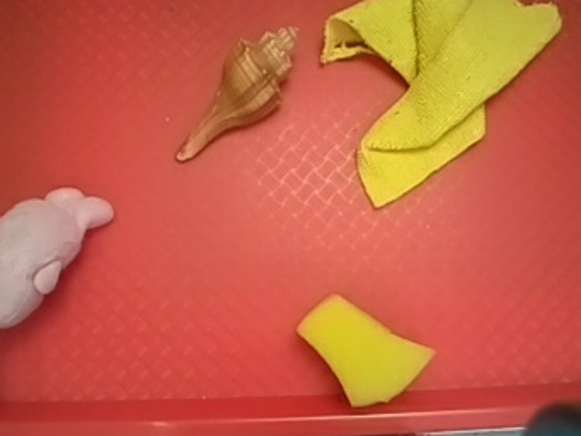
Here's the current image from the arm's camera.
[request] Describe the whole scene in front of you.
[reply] A red tray with a textured surface holds a few scattered items. A brown spiral seashell and a crumpled yellow cloth lie toward the top, and a smooth yellow piece with curved sides sits near the bottom edge. At the left is a pale pinkish-white, rounded object that is partly cut off.
[request] the depth at the point at pixel (19,271) in inches?
[reply] 10.4 inches
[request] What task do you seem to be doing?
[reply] Possibly picking objects from a tray
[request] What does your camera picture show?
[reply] It shows a red tray with a brown seashell, a folded yellow cloth, a yellow piece with curved sides and a pale, rounded figure-like object on it.
[request] Measure the straight-line distance from the brown seashell at pixel (244,91) to pixel (51,7). Give it in inches.
[reply] 5.0 inches
